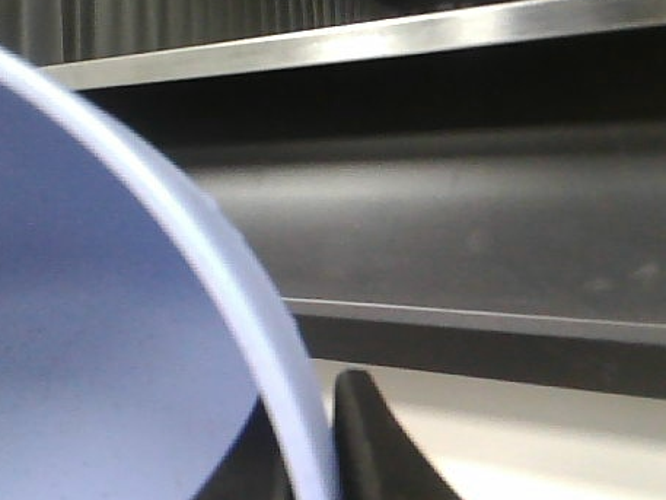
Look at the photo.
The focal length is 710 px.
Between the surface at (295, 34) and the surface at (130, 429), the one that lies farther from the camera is the surface at (295, 34).
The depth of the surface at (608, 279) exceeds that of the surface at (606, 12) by 0.047 m.
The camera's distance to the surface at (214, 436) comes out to 0.147 m.
